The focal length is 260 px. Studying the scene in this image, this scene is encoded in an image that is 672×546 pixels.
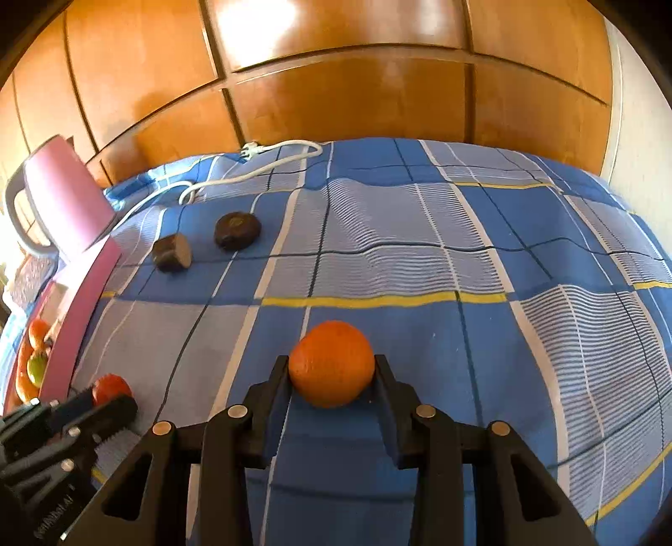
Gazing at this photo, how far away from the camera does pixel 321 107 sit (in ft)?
1.058

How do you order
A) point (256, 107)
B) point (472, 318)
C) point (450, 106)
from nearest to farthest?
point (472, 318) → point (450, 106) → point (256, 107)

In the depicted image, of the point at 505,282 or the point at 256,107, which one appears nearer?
the point at 505,282

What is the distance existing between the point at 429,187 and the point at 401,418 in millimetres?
228

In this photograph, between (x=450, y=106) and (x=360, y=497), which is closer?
(x=360, y=497)

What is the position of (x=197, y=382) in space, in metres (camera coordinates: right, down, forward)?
(-0.077, 0.052, 0.129)

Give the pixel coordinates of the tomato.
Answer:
(109, 388)

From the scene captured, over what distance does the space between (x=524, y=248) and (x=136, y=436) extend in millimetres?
299

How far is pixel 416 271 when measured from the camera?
0.526ft

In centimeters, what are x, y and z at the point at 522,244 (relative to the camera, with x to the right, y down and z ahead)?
(15.2, -3.9, 16.1)

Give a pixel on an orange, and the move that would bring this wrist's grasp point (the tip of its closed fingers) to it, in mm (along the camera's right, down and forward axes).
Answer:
[331,363], offset (-1, -10, -34)

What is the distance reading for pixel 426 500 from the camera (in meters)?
0.042

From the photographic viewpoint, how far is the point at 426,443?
0.204 ft

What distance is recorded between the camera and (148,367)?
139mm

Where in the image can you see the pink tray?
[80,311]

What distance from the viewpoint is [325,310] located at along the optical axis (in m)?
0.153

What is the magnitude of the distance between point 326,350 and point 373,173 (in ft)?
0.752

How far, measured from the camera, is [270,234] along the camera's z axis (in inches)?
8.46

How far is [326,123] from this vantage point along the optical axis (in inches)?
13.48

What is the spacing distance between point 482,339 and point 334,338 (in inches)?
3.26
